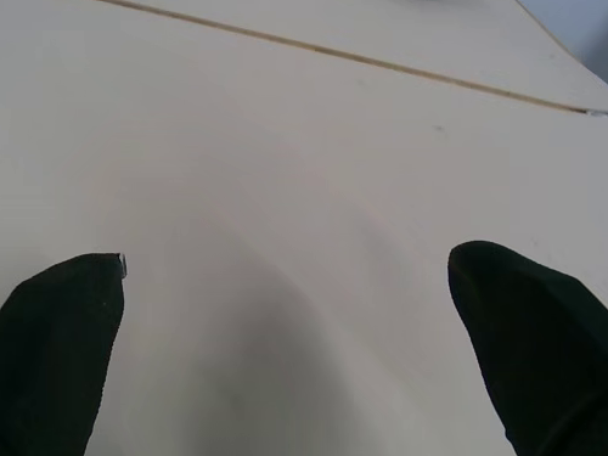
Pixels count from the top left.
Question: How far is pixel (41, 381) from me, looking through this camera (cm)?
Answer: 6.0

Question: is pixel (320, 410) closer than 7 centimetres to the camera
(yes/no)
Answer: No

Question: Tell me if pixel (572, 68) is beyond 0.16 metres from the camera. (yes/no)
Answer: Yes

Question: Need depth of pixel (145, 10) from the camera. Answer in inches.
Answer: 8.9

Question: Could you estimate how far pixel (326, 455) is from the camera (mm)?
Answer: 106

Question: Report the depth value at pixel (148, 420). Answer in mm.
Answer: 99

